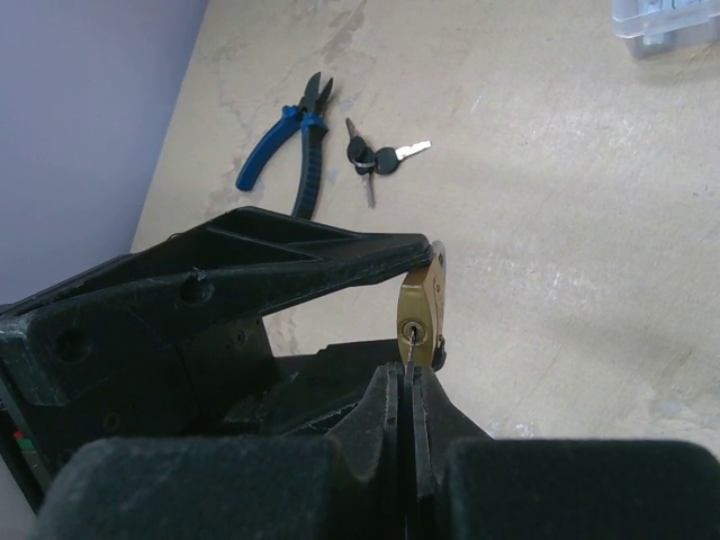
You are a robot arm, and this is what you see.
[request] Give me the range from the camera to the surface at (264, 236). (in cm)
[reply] 19.8 centimetres or so.
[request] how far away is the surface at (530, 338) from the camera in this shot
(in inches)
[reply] 12.3 inches.
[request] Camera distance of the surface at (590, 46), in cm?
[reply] It's about 31.7 centimetres away.
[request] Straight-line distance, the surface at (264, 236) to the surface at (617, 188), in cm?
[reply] It comes to 22.3 centimetres.
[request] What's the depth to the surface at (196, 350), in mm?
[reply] It's roughly 179 millimetres from the lens.
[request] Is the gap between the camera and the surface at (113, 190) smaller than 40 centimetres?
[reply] nope
